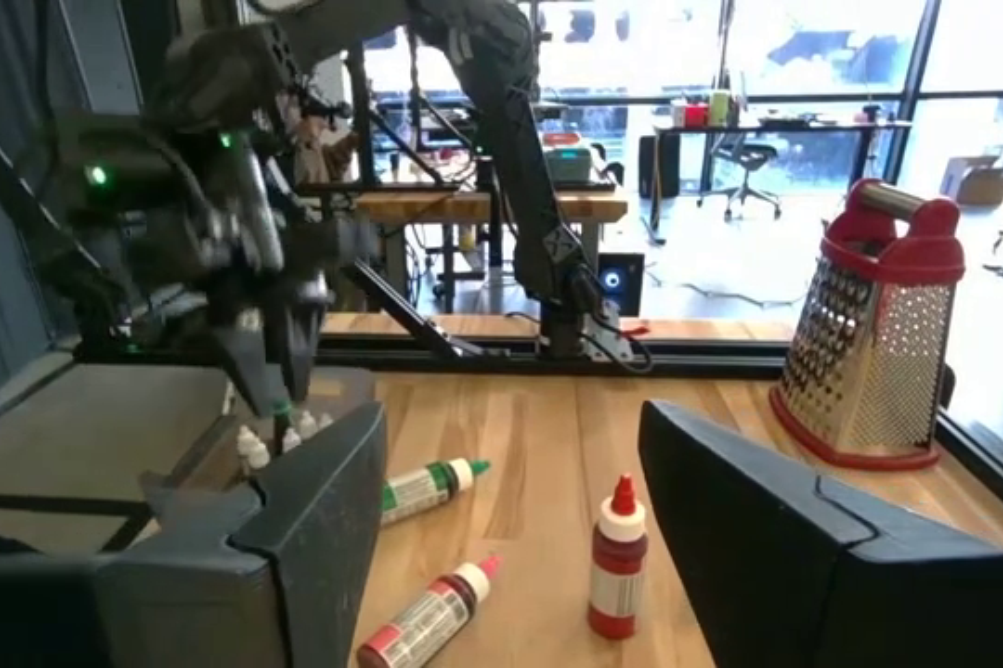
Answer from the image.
If you slide a card upward over the picture from the bottom, which of the red-handled grater or the red-capped bottle at (619, 531) disappears later? Answer: the red-handled grater
If you trim the photo inward from its left edge, which gets cut off first, the red-capped bottle at (619, 531) or the red-handled grater? Answer: the red-capped bottle
If one sentence says the red-handled grater is not left of centre and another says the red-handled grater is not right of centre, which sentence is correct, the first or the second? Answer: the first
If the image is revealed gradually from the bottom up, which of the red-handled grater or the red-capped bottle at (619, 531) appears last? Answer: the red-handled grater
